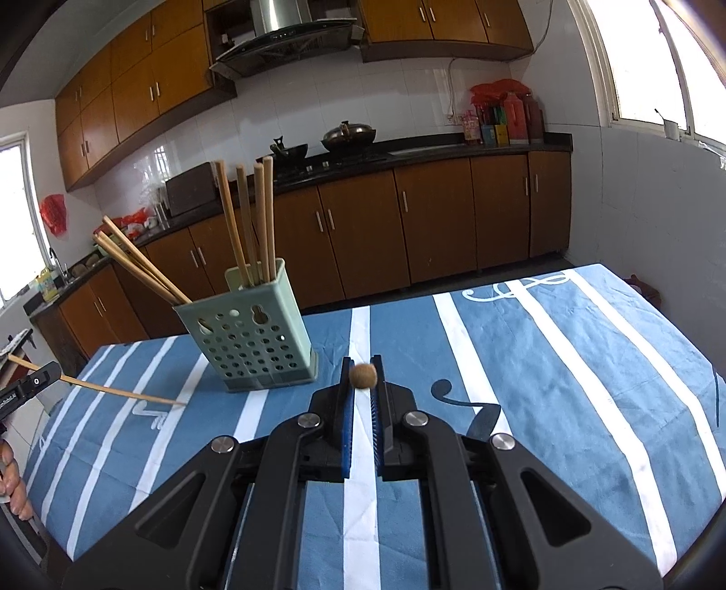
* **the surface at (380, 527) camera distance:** 6.4 in.
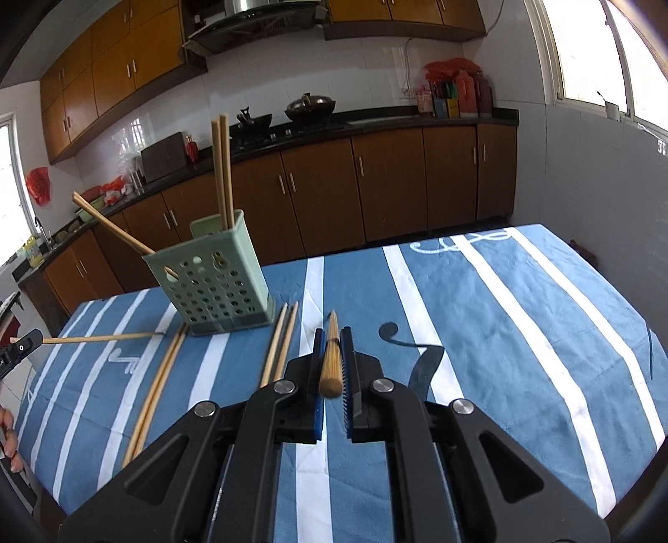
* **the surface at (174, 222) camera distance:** 51.5 in.
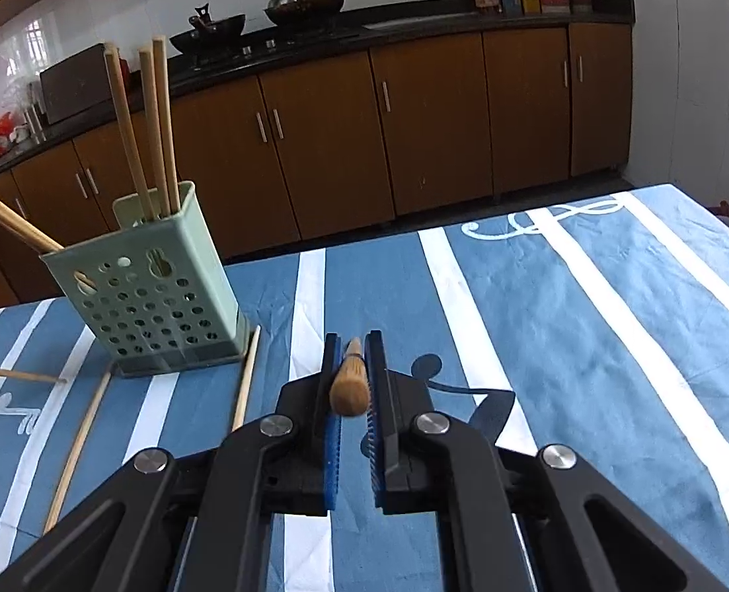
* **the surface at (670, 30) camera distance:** 37.2 in.
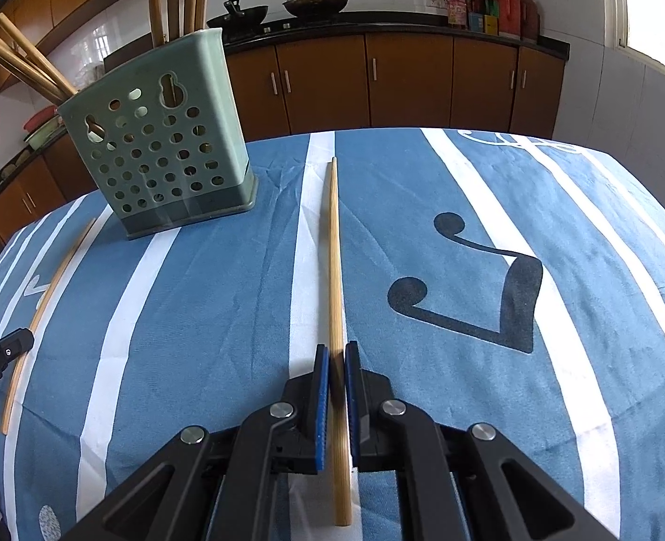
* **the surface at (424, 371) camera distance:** 4.6 in.
